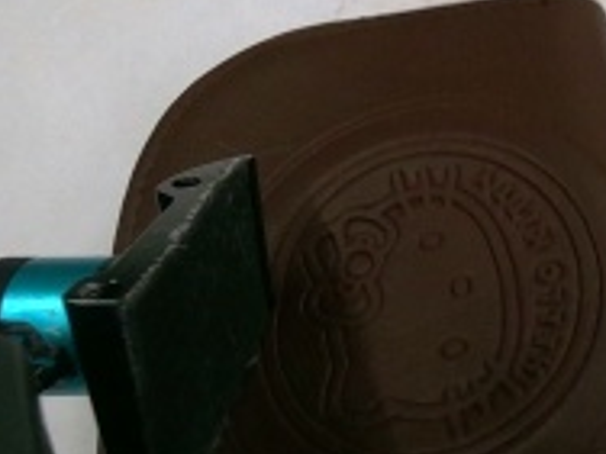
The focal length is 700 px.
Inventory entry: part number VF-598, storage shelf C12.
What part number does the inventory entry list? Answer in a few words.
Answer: Part number VF-598
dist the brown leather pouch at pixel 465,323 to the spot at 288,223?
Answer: 3.0 cm
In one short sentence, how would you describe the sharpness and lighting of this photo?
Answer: The photo is dim and slightly blurry.
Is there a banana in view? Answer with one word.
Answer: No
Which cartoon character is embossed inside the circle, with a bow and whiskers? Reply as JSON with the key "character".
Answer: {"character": "Hello Kitty"}
